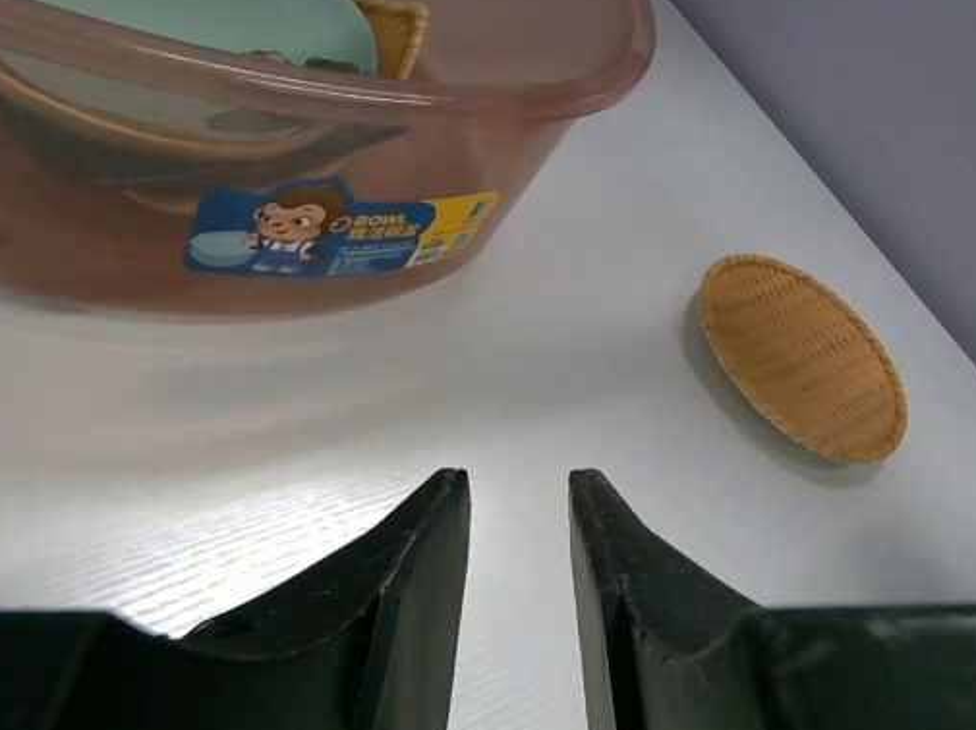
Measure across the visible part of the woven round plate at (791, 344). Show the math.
Actual size ≈ 17.7 cm
Edges: (712, 267), (893, 449)
Apparent size = √((893 - 712)² + (449 - 267)²) = 257 px
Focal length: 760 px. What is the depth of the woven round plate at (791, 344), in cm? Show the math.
Distance = focal length · actual size / apparent size = 760 · 17.7 / 257 = 52.3 cm
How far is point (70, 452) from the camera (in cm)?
29.4
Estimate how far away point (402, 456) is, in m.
0.36
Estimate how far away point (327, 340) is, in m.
0.38
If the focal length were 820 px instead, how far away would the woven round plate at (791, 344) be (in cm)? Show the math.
Distance = focal length · actual size / apparent size = 820 · 17.7 / 257 = 56.5 cm
